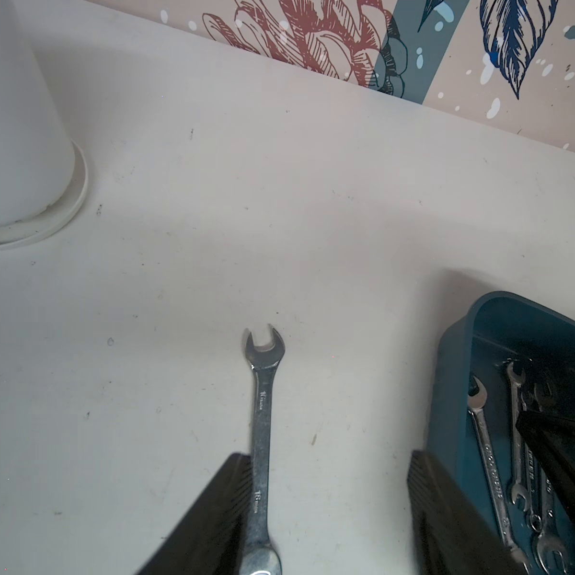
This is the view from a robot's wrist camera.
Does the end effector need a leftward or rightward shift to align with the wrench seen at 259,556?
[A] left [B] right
[A]
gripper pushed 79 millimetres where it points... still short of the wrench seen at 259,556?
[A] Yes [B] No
[B]
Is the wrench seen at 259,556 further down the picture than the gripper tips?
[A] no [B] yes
[B]
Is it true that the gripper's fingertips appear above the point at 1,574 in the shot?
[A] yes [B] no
[A]
